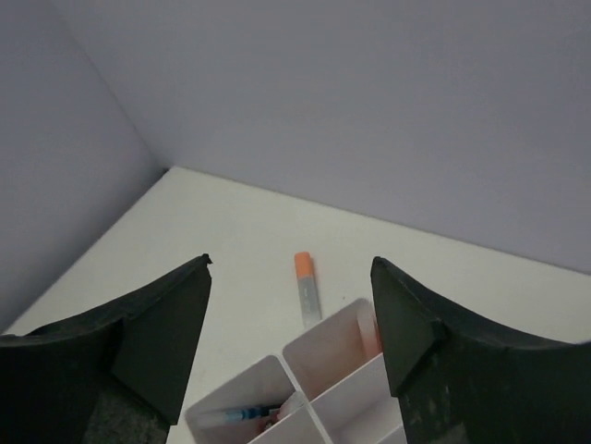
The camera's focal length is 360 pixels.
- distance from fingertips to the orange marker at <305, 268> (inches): 15
